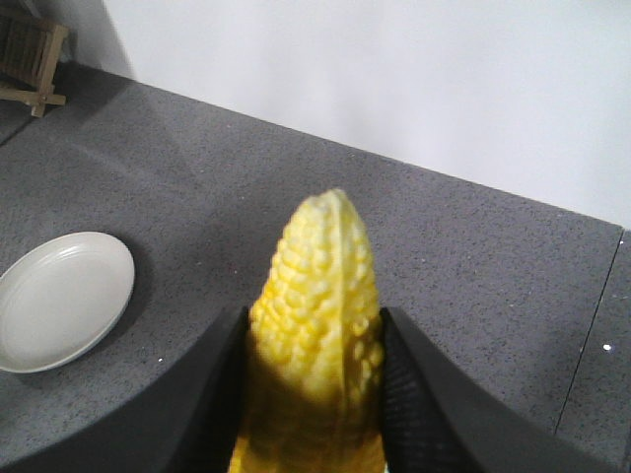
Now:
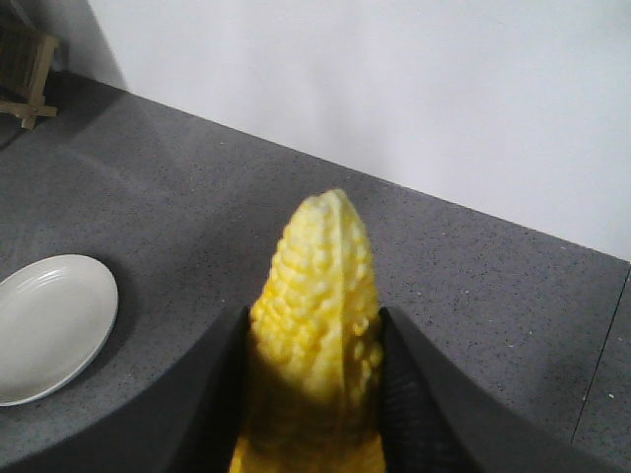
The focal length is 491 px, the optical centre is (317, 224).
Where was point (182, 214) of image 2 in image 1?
[193, 193]
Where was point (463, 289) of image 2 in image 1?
[465, 255]
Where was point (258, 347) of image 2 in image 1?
moved
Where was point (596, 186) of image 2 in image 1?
[590, 153]
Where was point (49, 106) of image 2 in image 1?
[58, 95]
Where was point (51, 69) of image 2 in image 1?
[59, 59]
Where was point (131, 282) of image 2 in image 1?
[146, 257]
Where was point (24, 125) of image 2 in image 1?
[33, 113]
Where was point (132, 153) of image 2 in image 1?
[141, 138]
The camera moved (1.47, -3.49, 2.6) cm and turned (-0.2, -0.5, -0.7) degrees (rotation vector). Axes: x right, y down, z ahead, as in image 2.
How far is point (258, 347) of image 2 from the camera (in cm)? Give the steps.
In image 1: it moved, so can't triangulate
Depth ~ 10.8 cm
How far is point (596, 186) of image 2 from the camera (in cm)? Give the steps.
In image 1: (590, 153)
Lens distortion: small
Corrected for the turn = (590, 153) rotated by (0.2, 0.5, 0.7) degrees = (597, 154)
Shift in y = 154 - 186 = -32 px
Pixels from centre = 154 - 224 = -70 px
Depth = (focal length * move down - pixels from centre * move ahead) / shift = (491 * (-3.49) - (-70) * 2.6) / (-32) = (-1713.59 - (-182)) / (-32) = -1531.59 / (-32) = 47.9 cm
